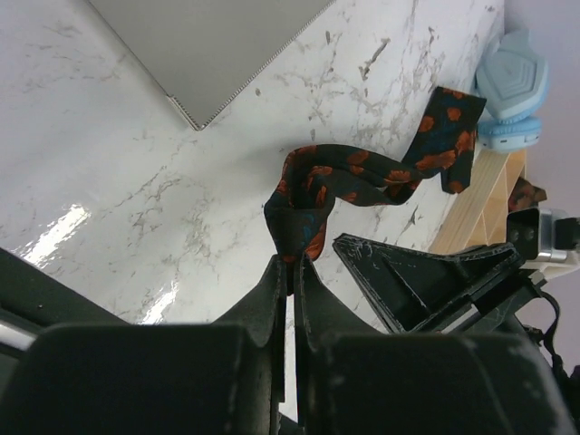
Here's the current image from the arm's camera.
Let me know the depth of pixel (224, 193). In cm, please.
Approx. 27.4 cm.
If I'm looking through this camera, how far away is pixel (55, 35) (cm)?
Approx. 17.7 cm.
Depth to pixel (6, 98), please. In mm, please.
Approx. 170 mm.
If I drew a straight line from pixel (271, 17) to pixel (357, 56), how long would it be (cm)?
Approx. 15.3 cm.
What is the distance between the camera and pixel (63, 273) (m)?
Approx. 0.206 m.
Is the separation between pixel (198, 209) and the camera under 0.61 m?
Yes.
